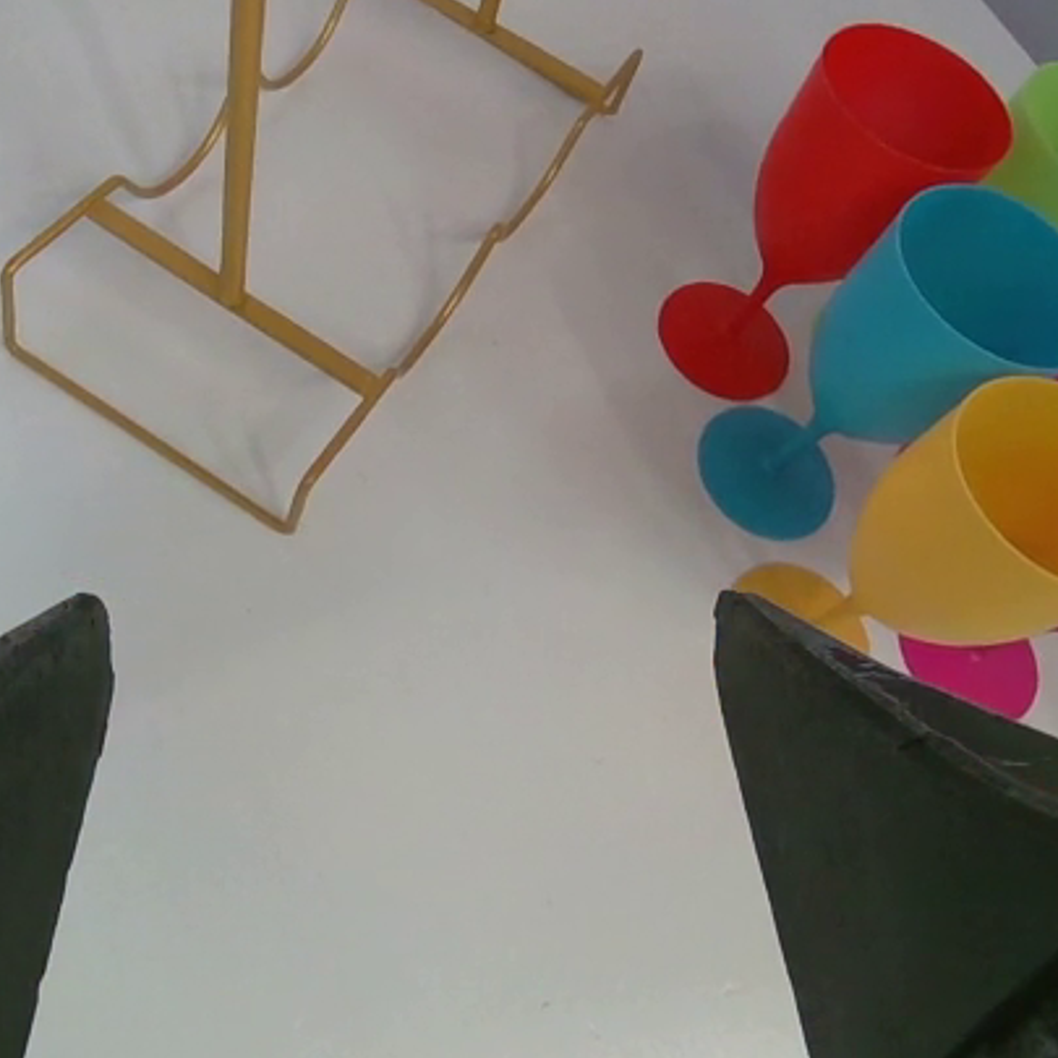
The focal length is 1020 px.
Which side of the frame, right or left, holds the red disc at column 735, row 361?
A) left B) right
B

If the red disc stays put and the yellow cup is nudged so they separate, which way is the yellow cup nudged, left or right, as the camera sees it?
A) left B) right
B

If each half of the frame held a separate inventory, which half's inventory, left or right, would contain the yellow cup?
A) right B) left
A

